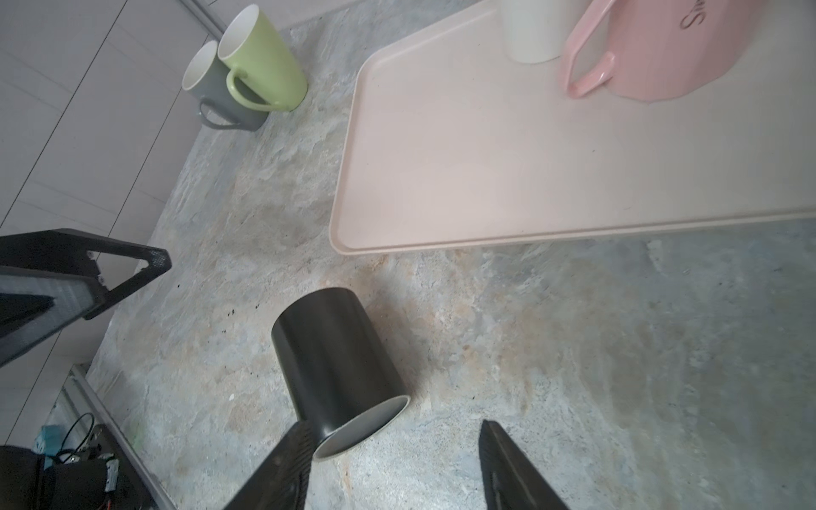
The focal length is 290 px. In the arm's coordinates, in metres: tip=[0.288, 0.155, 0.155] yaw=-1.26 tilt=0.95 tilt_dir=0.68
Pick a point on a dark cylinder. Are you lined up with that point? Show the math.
Dark cylinder: at (347, 388)
Where the gripper would land, going straight down: (484, 415)
Error right in the image: about -0.082 m
Error up in the image: about 0.017 m
Image right, in the arm's axes = (cos(yaw), sin(yaw)) = (cos(-1.26), sin(-1.26)) = (0.306, -0.952)
Image up, in the arm's axes = (-sin(yaw), cos(yaw)) = (0.952, 0.306)
Move = error right * image right + error up * image up = -0.082 * (0.306, -0.952) + 0.017 * (0.952, 0.306) = (-0.009, 0.083) m
New position = tip + move = (0.288, 0.155) + (-0.009, 0.083) = (0.279, 0.238) m
Length of the move = sqrt((-0.009)^2 + 0.083^2) = 0.083 m
Lined up (within 0.02 m)? 0.083 >= 0.02, so no
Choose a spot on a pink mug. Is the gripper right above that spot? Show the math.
Pink mug: at (675, 43)
Where the gripper would land, going straight down: (484, 415)
Error right in the image: about 0.156 m
Error up in the image: about 0.211 m
Image right, in the arm's axes = (cos(yaw), sin(yaw)) = (cos(-1.26), sin(-1.26)) = (0.306, -0.952)
Image up, in the arm's axes = (-sin(yaw), cos(yaw)) = (0.952, 0.306)
Move = error right * image right + error up * image up = 0.156 * (0.306, -0.952) + 0.211 * (0.952, 0.306) = (0.249, -0.084) m
New position = tip + move = (0.288, 0.155) + (0.249, -0.084) = (0.537, 0.071) m
Length of the move = sqrt(0.249^2 + (-0.084)^2) = 0.263 m
Lined up (within 0.02 m)? 0.263 >= 0.02, so no
